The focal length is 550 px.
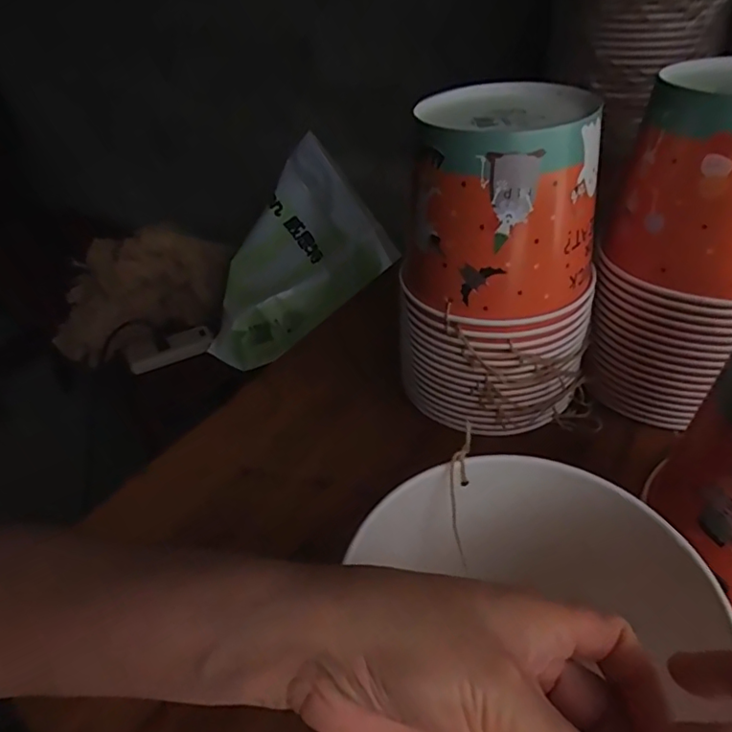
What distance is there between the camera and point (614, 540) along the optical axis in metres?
0.29

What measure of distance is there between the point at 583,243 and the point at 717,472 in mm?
178

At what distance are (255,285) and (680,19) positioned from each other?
0.66 metres

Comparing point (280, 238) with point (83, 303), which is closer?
point (280, 238)

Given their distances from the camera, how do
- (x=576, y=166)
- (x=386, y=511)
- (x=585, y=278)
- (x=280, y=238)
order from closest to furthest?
(x=386, y=511)
(x=576, y=166)
(x=585, y=278)
(x=280, y=238)

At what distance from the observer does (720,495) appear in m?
0.29

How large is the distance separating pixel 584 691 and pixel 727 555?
0.14m

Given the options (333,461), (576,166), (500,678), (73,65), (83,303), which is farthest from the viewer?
(83,303)

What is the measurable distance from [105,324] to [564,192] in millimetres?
875

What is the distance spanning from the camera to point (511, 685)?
0.17 metres

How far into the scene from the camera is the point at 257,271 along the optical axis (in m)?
0.92

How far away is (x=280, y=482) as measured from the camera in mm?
461

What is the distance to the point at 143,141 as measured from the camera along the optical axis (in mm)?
1101

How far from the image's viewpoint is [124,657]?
20.3 centimetres

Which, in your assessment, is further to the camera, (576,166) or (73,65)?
(73,65)

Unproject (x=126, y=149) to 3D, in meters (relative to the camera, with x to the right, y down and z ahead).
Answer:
(-0.483, -0.436, 1.120)

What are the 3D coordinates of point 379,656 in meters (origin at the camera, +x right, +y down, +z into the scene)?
(0.004, 0.088, 0.168)

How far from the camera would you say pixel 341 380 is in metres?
0.59

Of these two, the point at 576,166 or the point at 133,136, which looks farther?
the point at 133,136

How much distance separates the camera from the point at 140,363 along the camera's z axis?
936mm

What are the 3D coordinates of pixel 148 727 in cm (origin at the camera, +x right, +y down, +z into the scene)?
(-13.0, 21.7, 33.3)

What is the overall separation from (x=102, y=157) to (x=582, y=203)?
3.329 feet

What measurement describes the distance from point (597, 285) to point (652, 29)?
263mm
